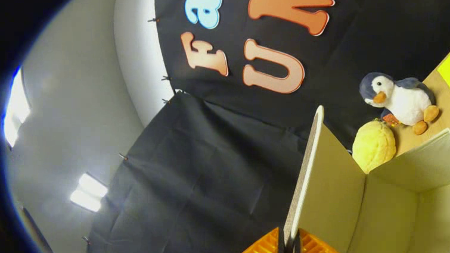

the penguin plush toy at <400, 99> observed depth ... 0.331 m
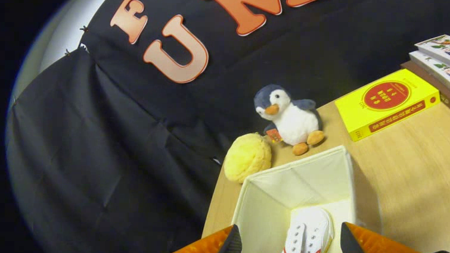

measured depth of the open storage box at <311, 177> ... 0.273 m
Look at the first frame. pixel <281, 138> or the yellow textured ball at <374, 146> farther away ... pixel <281, 138>
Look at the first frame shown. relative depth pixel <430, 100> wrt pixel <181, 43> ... -0.744 m
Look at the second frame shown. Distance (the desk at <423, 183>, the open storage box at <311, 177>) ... 0.218 m
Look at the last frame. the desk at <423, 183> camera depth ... 0.190 m
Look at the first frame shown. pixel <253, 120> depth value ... 1.162 m
